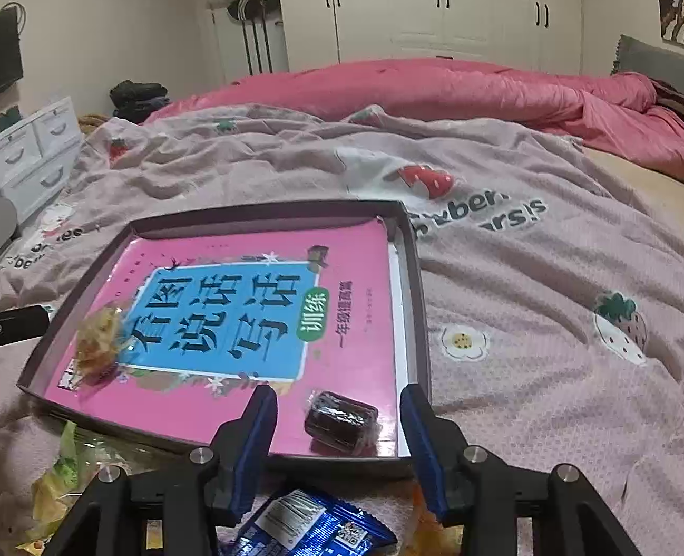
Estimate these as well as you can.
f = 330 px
Which is at a greater distance from the camera, pixel 70,281 or pixel 309,123?
Answer:
Pixel 309,123
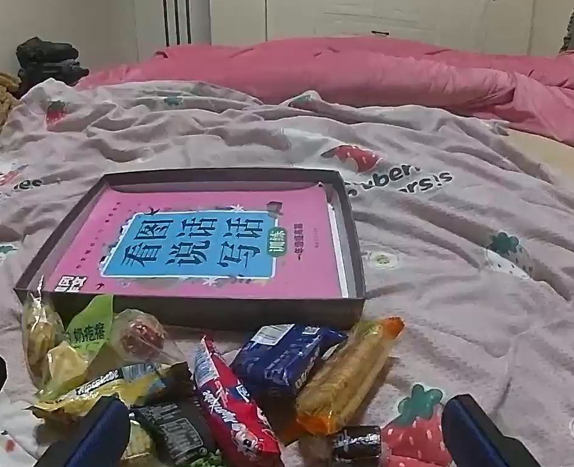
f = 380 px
Which is at a greater distance from the camera, pixel 94,458 or pixel 87,89?
Answer:
Pixel 87,89
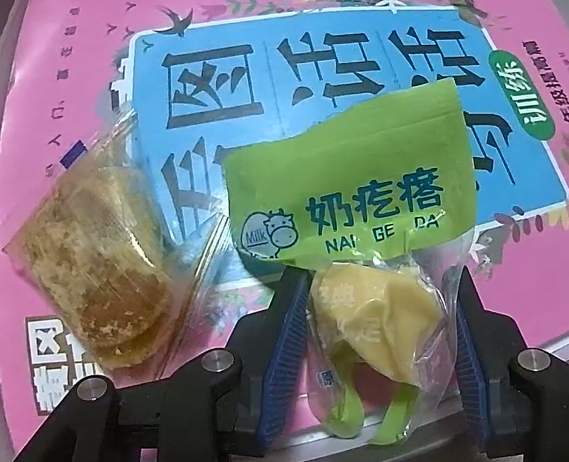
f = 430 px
Which is at a greater distance from the camera, pixel 246,0 or pixel 301,411?
Answer:
Pixel 246,0
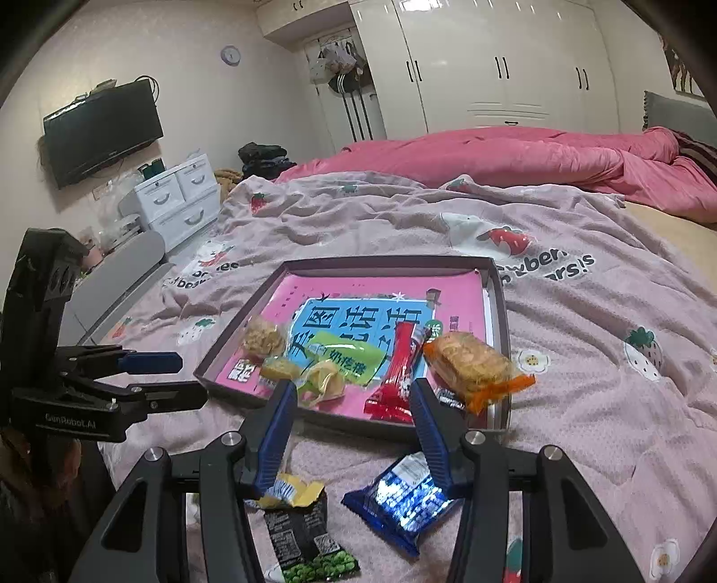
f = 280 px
Which is at a greater distance from the camera, pixel 425,262 or pixel 497,363?
Answer:
Pixel 425,262
